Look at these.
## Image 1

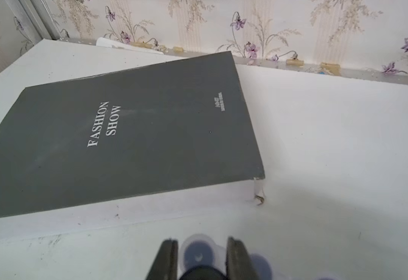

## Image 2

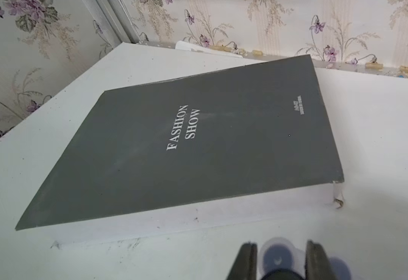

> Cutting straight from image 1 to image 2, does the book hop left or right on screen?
right
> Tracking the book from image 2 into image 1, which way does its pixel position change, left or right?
left
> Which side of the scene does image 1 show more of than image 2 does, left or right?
right
